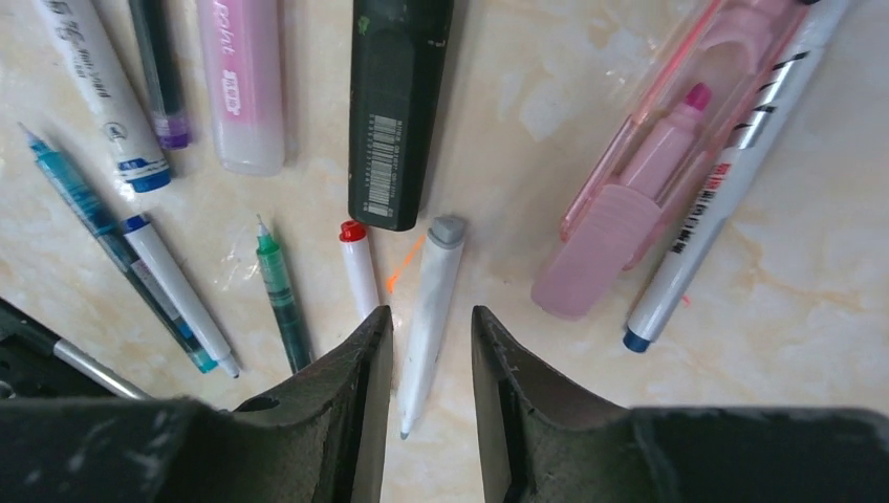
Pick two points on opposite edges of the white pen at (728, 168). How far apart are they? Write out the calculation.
Actual span ~ 1.2 cm
Edges: (716, 161), (751, 182)
Span in pixels = sqrt((751 - 716)**2 + (182 - 161)**2) = 41 px
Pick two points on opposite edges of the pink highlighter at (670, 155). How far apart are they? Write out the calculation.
Actual span ~ 2.7 cm
Edges: (622, 126), (704, 176)
Span in pixels = sqrt((704 - 622)**2 + (176 - 126)**2) = 96 px
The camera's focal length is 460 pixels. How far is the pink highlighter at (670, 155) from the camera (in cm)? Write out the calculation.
Distance = focal length * actual span / span in pixels = 460 * 2.7 / 96 = 12.9 cm
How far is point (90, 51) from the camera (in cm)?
14.5
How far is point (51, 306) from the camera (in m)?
0.23
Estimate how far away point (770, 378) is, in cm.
16.2
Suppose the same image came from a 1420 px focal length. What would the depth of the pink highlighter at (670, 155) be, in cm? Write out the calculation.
Distance = focal length * actual span / span in pixels = 1420 * 2.7 / 96 = 39.9 cm
